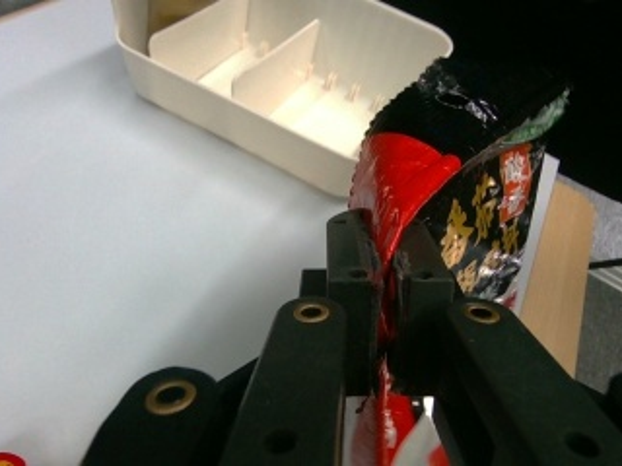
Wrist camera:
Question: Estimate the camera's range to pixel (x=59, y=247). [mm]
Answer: 268 millimetres

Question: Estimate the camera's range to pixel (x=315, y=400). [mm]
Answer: 53 millimetres

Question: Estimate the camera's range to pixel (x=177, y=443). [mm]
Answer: 50 millimetres

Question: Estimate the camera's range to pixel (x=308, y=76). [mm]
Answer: 398 millimetres

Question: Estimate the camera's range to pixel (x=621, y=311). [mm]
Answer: 1104 millimetres

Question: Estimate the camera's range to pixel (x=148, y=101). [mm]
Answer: 359 millimetres

